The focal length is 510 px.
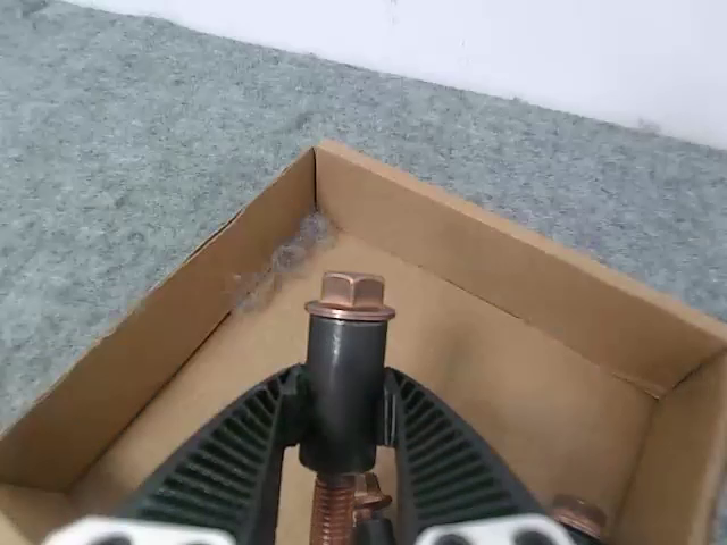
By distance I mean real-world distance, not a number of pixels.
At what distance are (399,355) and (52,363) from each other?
15.6cm

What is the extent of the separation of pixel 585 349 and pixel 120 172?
262mm

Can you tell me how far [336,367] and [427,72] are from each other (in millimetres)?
283

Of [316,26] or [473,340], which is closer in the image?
[473,340]

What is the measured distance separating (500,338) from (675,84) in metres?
0.191

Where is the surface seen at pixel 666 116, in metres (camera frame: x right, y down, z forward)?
(0.187, -0.093, 0.313)

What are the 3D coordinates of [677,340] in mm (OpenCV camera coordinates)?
(120, 27, 194)

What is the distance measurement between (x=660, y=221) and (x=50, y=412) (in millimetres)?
299

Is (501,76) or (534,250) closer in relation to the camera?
(534,250)

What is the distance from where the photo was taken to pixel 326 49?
0.362 meters

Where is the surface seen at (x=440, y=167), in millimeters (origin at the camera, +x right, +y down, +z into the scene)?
(48, -60, 305)

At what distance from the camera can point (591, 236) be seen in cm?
27.2

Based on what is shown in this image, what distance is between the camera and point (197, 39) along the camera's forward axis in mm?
370

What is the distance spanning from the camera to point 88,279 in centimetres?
25.5

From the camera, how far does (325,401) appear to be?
119 millimetres

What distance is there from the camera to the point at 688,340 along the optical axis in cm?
19.1

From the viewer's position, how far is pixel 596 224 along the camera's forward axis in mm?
277

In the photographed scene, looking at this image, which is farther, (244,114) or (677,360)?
(244,114)

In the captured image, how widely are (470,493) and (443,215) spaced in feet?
0.489

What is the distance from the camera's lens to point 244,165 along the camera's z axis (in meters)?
0.301

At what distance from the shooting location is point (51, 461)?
19.9cm
